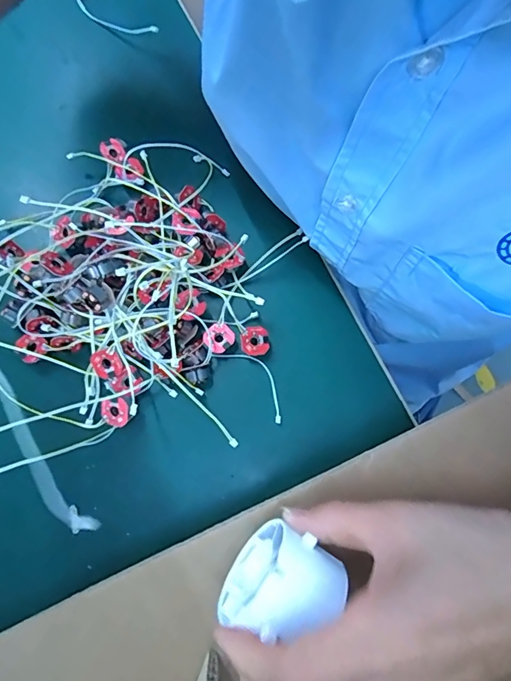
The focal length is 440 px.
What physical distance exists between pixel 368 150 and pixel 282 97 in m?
0.048

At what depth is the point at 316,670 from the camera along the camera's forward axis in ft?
0.481

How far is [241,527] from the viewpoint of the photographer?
22.2 centimetres

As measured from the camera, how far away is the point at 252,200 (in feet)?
1.102

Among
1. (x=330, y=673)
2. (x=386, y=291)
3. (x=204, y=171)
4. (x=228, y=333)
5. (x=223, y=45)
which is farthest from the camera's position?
(x=204, y=171)

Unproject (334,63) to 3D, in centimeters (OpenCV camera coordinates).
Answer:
(3.2, -11.1, 17.5)

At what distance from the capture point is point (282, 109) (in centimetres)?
20.8

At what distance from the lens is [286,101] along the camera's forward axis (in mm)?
203

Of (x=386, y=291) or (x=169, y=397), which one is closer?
(x=386, y=291)

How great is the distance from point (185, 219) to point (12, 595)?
270 mm

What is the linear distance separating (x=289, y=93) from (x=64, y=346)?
0.209 meters

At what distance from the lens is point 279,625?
170 millimetres

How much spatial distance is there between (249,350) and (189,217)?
10.5 centimetres

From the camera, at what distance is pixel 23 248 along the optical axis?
31.5 cm

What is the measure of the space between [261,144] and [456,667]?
24.2cm

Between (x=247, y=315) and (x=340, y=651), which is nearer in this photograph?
(x=340, y=651)

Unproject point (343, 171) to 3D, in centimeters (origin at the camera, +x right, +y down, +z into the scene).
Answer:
(4.2, -8.2, 21.0)

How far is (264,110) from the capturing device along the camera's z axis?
215mm

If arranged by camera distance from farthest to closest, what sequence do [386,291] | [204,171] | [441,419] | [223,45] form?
[204,171] → [386,291] → [441,419] → [223,45]

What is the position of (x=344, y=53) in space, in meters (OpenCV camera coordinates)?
(0.035, -0.112, 0.170)

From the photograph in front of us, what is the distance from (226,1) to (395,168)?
0.109 m

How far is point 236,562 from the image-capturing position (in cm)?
21.4

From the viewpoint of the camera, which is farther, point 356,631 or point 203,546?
point 203,546
